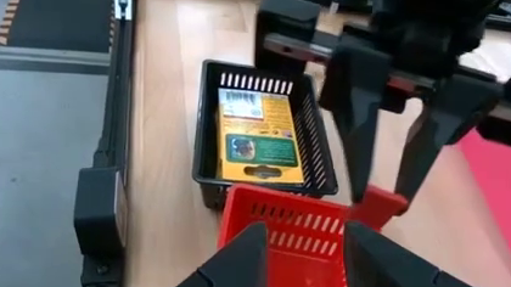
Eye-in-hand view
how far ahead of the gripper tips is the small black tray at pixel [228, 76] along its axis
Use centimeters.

About 30.4 cm.

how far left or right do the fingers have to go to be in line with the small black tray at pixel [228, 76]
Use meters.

0.056 m to the left to line up with the small black tray at pixel [228, 76].

